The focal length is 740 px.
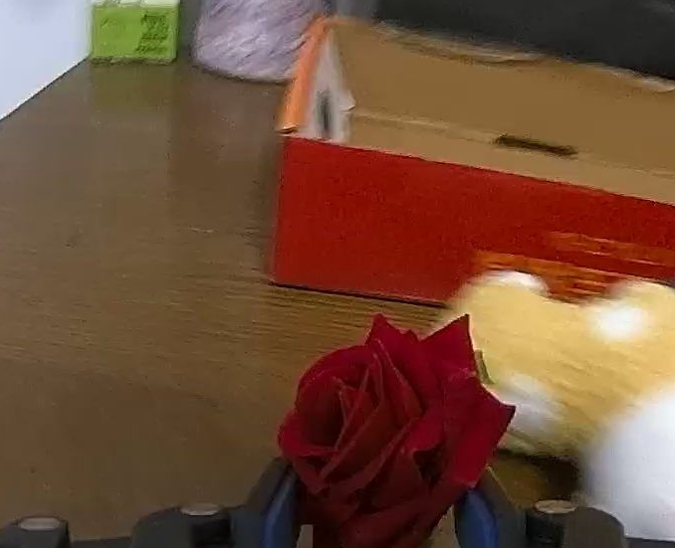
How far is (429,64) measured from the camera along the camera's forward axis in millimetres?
485

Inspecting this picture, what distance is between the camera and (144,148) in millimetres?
438

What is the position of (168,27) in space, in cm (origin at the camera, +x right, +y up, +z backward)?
(-13.7, 19.9, -56.8)

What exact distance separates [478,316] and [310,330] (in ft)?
0.282

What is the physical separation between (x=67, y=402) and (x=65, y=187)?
0.171 meters

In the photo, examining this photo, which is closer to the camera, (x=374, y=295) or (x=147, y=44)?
(x=374, y=295)

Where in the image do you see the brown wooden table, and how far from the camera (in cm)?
(10, 325), 28.3 cm

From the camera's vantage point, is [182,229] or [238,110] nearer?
[182,229]

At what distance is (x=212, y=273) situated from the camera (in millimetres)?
331

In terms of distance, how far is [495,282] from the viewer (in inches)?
10.06

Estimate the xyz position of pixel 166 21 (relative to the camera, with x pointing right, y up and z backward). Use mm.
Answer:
(-139, 203, -565)

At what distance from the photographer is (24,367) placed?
263mm

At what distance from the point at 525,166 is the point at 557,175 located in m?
0.022

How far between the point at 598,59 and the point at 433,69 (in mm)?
142

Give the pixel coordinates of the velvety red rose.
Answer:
(388,435)

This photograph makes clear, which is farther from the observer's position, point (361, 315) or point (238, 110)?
point (238, 110)

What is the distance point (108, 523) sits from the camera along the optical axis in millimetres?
210

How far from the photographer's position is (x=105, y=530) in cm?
20.8

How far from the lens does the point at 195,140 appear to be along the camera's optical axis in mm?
454
